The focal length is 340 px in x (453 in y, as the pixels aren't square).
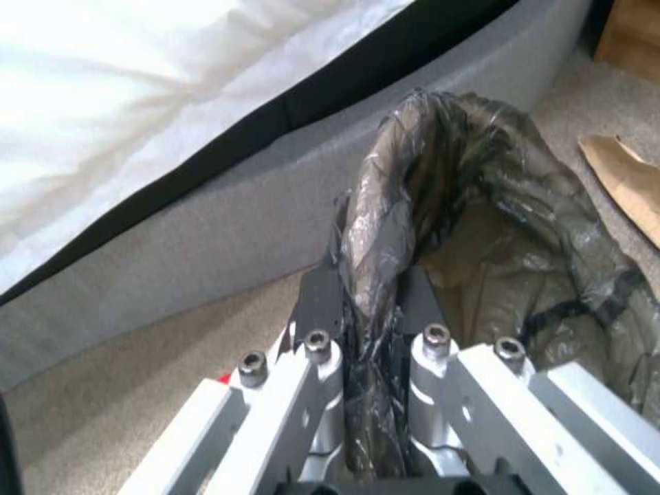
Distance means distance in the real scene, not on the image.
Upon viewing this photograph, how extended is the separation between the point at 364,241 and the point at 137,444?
1.835 feet

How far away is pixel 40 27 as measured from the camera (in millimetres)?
247

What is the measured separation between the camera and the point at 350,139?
0.486 metres

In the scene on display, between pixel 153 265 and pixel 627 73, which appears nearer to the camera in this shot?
pixel 153 265

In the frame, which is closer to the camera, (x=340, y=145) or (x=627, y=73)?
(x=340, y=145)

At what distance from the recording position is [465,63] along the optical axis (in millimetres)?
506

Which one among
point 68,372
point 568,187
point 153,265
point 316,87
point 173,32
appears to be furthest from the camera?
point 68,372

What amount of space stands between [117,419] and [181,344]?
0.126m

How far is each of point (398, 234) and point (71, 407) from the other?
2.184 ft

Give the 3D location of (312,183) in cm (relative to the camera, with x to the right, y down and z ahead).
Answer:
(-2.3, -7.5, 50.4)

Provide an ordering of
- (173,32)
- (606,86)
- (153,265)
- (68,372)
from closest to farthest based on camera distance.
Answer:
(173,32), (153,265), (68,372), (606,86)

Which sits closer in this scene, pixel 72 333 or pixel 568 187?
pixel 568 187

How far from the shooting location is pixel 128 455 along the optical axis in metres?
0.517

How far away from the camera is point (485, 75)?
519 mm

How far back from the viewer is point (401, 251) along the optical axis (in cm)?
11.8

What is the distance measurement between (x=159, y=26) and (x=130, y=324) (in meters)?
0.445

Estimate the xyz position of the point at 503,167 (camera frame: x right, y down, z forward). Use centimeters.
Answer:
(10.7, -3.8, 20.5)

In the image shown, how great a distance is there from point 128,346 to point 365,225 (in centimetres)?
61.5

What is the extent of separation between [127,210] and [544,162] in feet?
1.448

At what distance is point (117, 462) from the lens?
20.28 inches

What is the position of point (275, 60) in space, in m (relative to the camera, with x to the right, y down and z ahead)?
(-0.057, -0.155, 0.365)

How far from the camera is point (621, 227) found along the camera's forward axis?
529 mm

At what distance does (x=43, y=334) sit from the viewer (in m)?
0.548
